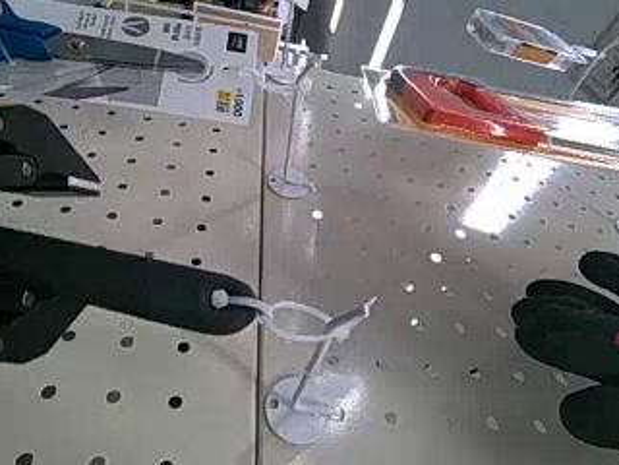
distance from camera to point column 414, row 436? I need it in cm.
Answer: 21.8cm
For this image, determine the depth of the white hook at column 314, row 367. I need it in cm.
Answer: 16.4cm
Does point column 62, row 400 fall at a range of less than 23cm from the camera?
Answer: yes
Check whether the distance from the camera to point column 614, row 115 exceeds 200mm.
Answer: yes
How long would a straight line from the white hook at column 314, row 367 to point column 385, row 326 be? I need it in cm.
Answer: 10.5cm
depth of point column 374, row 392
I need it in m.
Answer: 0.228m
